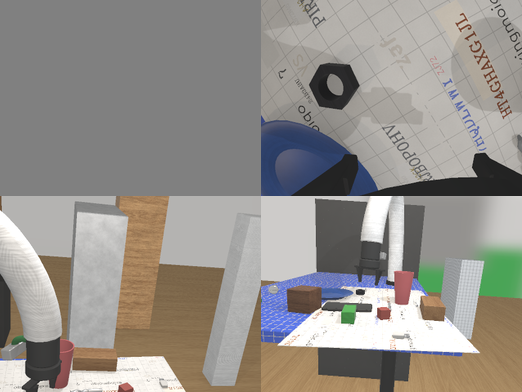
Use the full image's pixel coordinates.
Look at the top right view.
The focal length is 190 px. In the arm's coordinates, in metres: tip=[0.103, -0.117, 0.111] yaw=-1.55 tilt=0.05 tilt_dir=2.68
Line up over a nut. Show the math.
Nut: at (323, 89)
Going straight down, the gripper lands at: (413, 125)
Gap right in the image: about -0.071 m
Gap up in the image: about 0.031 m
Image right, in the arm's axes = (cos(yaw), sin(yaw)) = (cos(-1.55), sin(-1.55)) = (0.021, -1.000)
Image up, in the arm's axes = (-sin(yaw), cos(yaw)) = (1.000, 0.021)
Move = gap right * image right + gap up * image up = -0.071 * (0.021, -1.000) + 0.031 * (1.000, 0.021) = (0.030, 0.072) m
Target = tip + move = (0.103, -0.117) + (0.030, 0.072) = (0.133, -0.045) m
Length of the move = sqrt(0.030^2 + 0.072^2) = 0.078 m
Lined up before the move (within 0.02 m)? 0.078 >= 0.02, so no
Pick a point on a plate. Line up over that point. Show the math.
Plate: at (296, 159)
Going straight down, the gripper lands at: (413, 125)
Gap right in the image: about -0.117 m
Gap up in the image: about -0.044 m
Image right, in the arm's axes = (cos(yaw), sin(yaw)) = (cos(-1.55), sin(-1.55)) = (0.021, -1.000)
Image up, in the arm's axes = (-sin(yaw), cos(yaw)) = (1.000, 0.021)
Move = gap right * image right + gap up * image up = -0.117 * (0.021, -1.000) + (-0.044) * (1.000, 0.021) = (-0.046, 0.116) m
Target = tip + move = (0.103, -0.117) + (-0.046, 0.116) = (0.057, -0.001) m
Length of the move = sqrt((-0.046)^2 + 0.116^2) = 0.125 m
Lined up before the move (within 0.02 m)? 0.125 >= 0.02, so no
